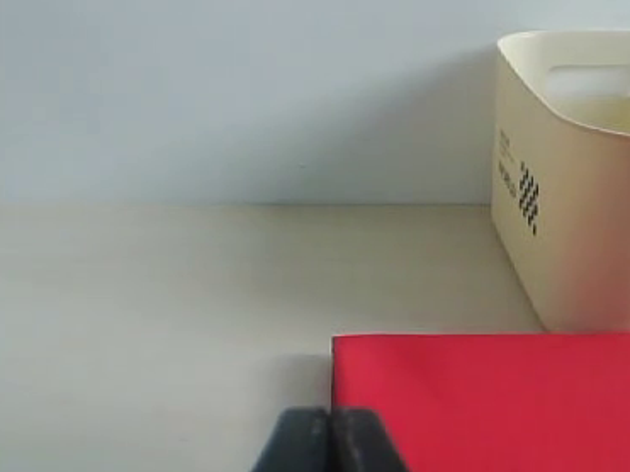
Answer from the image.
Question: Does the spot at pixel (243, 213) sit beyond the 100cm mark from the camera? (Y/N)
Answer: N

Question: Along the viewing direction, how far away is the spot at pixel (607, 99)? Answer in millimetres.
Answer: It's 639mm away.

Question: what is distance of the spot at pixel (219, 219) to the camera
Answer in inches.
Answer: That's 25.9in.

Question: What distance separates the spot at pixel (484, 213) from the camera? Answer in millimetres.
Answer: The spot at pixel (484, 213) sits about 665mm away.

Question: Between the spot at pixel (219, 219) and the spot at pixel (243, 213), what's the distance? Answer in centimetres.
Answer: The distance is about 2.2cm.

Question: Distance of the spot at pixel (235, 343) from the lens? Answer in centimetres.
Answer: Estimated at 50.1cm.

